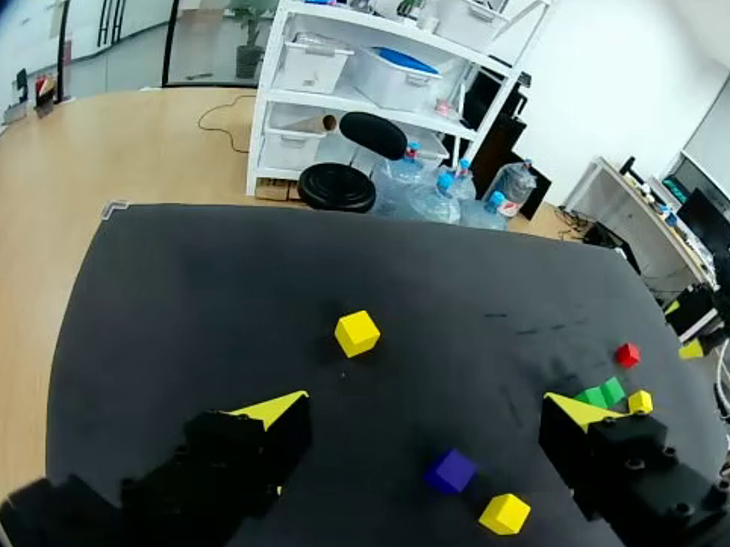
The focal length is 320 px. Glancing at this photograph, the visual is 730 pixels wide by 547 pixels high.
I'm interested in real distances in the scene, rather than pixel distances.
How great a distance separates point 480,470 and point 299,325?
0.23 metres

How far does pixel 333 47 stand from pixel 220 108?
1595 millimetres

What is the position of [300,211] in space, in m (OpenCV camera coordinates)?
(-0.092, -0.086, 0.438)

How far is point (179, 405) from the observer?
227 millimetres

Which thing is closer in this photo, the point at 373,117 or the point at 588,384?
the point at 588,384

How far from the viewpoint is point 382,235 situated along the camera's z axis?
44.7 centimetres

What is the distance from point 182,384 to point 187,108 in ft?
8.87

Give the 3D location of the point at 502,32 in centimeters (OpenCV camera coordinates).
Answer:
(67.1, -134.5, 126.2)

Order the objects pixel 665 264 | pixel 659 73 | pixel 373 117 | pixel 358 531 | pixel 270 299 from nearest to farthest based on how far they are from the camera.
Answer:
pixel 358 531, pixel 270 299, pixel 373 117, pixel 659 73, pixel 665 264

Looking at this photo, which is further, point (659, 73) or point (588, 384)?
point (659, 73)

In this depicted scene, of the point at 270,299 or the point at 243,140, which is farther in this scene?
the point at 243,140

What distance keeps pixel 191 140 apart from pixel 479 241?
207.4 centimetres

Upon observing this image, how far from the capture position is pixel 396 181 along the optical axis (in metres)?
1.36

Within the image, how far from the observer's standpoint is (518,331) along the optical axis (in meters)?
0.39

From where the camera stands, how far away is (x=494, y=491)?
0.777 ft

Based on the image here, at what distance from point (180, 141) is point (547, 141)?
2625 mm

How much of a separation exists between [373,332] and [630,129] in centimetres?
288.9

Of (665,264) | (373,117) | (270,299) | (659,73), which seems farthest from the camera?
(665,264)

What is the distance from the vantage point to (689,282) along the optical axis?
1.57m

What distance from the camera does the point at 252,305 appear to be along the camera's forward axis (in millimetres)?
318

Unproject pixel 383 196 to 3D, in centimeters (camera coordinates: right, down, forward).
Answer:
(8.1, -35.6, 144.3)

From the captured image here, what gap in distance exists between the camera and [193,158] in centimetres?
167.2

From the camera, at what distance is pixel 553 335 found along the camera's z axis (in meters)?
0.41
